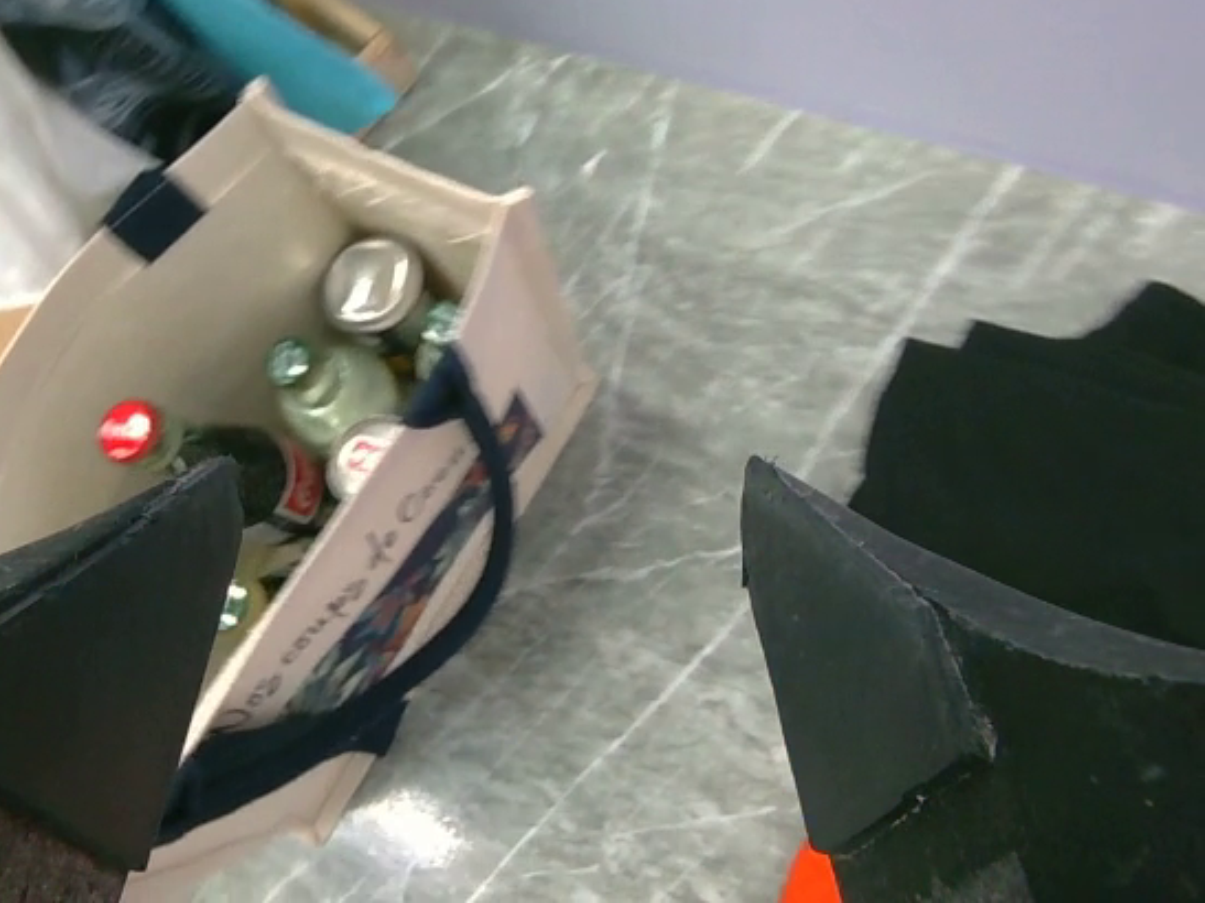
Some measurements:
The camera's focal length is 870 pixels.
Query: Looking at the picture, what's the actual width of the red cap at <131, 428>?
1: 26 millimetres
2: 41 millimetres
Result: 1
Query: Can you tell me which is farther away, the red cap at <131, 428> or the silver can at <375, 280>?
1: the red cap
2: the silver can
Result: 2
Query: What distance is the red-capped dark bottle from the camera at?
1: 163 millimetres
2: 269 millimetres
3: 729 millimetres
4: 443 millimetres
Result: 4
